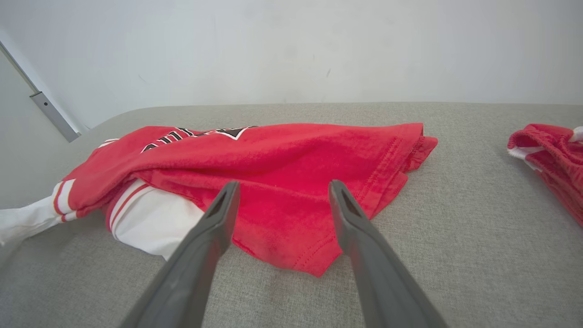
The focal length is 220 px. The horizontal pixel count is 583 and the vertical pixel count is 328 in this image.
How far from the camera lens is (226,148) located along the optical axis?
7.84 inches

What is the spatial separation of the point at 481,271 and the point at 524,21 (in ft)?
1.613

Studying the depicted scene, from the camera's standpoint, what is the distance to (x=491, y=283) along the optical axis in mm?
141

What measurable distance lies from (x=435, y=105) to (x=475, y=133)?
9.6 centimetres

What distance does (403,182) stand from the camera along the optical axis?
198 millimetres

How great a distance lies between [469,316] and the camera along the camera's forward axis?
0.131 m

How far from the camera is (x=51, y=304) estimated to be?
7.11 inches

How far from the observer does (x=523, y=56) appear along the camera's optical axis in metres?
0.405

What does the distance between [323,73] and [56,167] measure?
0.538 m

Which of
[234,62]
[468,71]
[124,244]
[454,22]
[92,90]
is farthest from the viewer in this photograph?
[92,90]

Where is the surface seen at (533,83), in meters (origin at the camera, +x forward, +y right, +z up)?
(0.426, 0.491, 0.162)

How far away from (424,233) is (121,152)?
316 millimetres

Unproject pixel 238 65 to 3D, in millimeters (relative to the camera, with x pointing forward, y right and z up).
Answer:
(563, -131, 247)

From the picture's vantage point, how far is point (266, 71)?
0.556 metres

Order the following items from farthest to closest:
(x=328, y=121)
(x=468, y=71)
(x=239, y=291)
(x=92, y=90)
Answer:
(x=92, y=90)
(x=468, y=71)
(x=328, y=121)
(x=239, y=291)

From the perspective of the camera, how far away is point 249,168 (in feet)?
0.640

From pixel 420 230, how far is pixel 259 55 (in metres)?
0.508

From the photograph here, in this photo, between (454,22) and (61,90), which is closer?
(454,22)

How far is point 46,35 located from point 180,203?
934mm

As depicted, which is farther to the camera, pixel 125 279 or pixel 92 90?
pixel 92 90

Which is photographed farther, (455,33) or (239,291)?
(455,33)

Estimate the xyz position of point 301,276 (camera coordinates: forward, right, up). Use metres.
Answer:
(0.163, 0.008, -0.083)

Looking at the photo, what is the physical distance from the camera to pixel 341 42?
1.557ft
